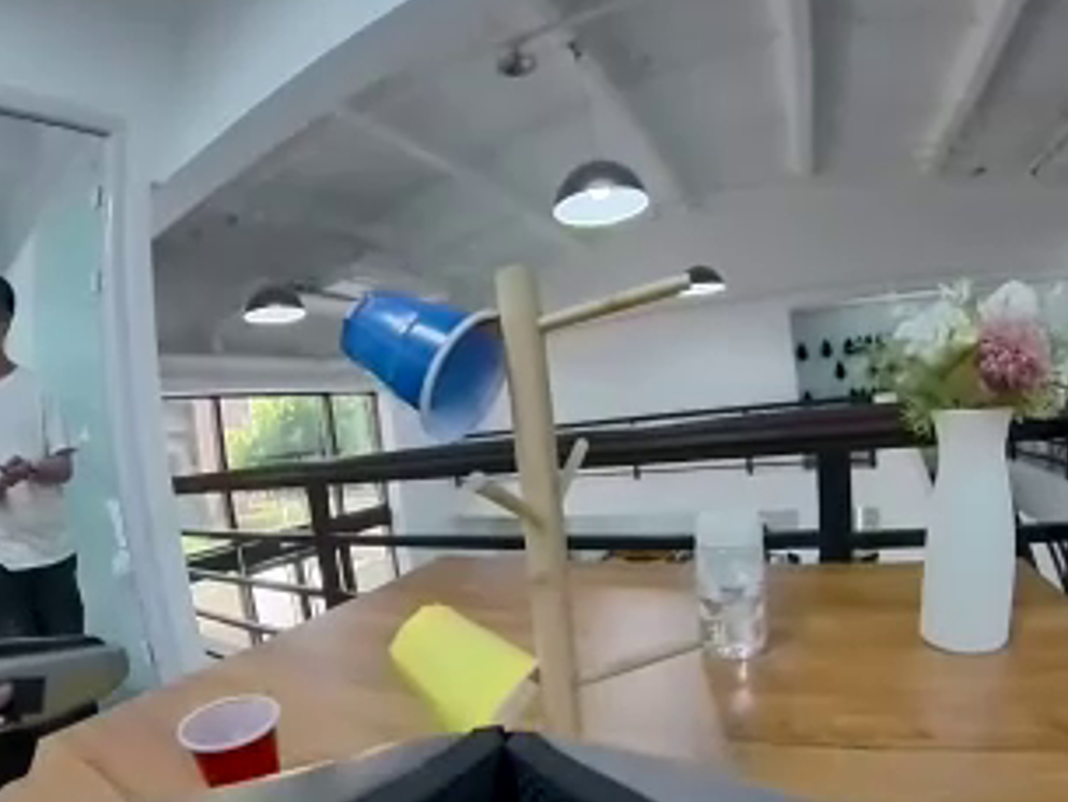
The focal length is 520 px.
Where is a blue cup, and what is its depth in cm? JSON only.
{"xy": [439, 355], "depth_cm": 23.5}
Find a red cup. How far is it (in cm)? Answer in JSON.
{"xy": [250, 747], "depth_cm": 30.4}
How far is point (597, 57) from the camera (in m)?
2.97
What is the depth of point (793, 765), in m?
0.32
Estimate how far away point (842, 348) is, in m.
6.08
